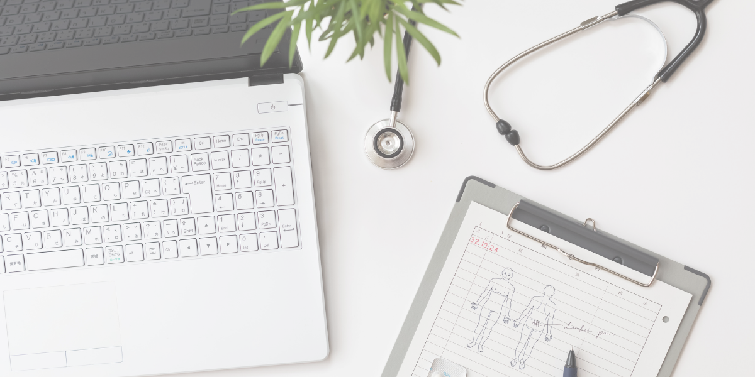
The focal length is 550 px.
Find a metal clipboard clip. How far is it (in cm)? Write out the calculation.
Location: (575, 257)
Opposite edges: (506, 220), (652, 282)
Size in the image = sqrt((652 - 506)^2 + (282 - 220)^2) = 159 px
Physical size ≈ 13.9 cm
Distance from the camera = focal length * physical size / size in the image = 550 * 13.9 / 159 = 48.1 cm
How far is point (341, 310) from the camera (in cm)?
48.9
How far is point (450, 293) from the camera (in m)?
0.489
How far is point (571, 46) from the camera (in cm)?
49.4
